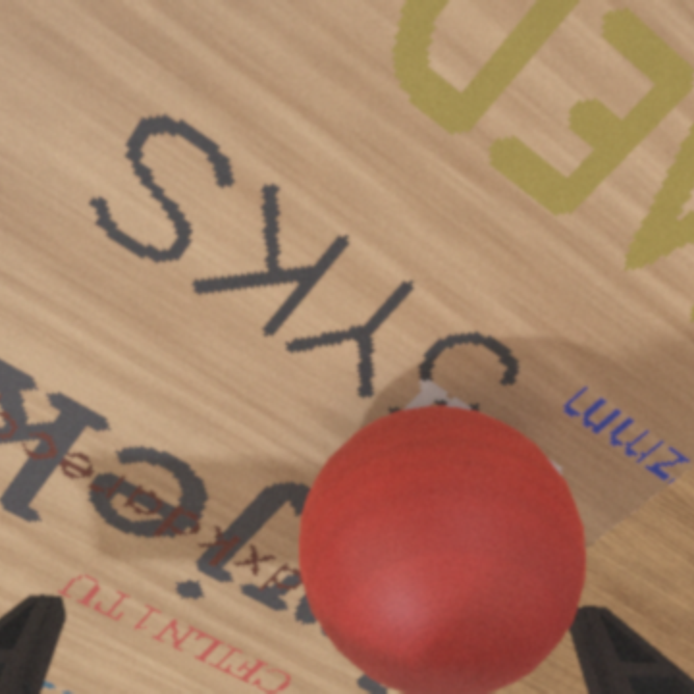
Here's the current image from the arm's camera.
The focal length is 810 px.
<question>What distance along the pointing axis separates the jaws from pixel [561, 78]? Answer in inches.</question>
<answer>0.5 inches</answer>
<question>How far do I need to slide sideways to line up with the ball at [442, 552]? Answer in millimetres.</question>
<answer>15 millimetres right</answer>
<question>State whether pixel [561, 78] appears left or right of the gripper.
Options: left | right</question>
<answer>right</answer>
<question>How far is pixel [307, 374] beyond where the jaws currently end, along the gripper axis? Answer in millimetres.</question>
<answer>14 millimetres</answer>
